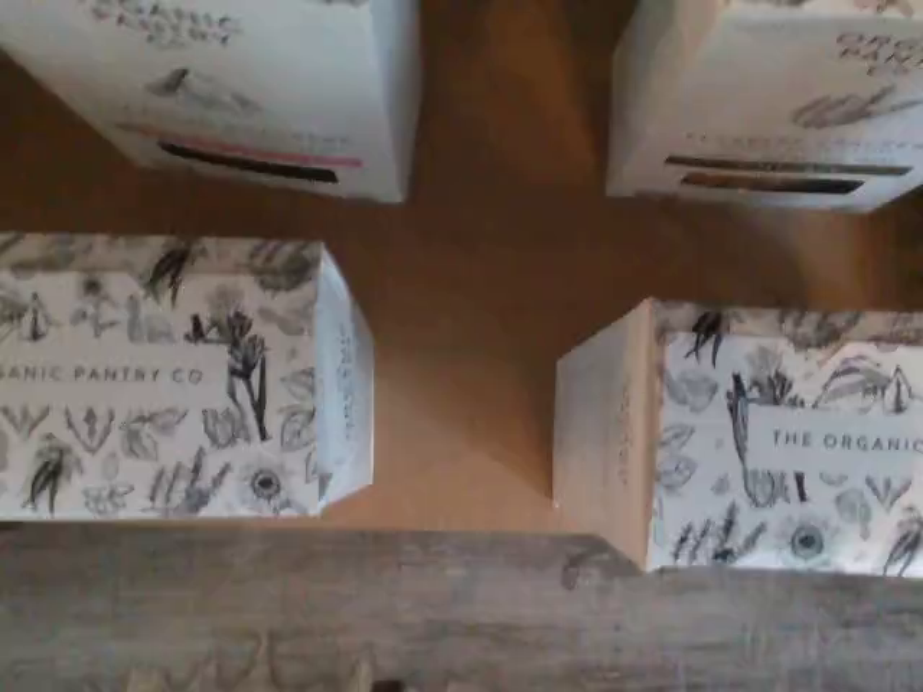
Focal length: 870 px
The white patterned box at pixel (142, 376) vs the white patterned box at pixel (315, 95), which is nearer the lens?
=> the white patterned box at pixel (142, 376)
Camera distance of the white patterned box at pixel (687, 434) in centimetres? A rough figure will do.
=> 20 cm
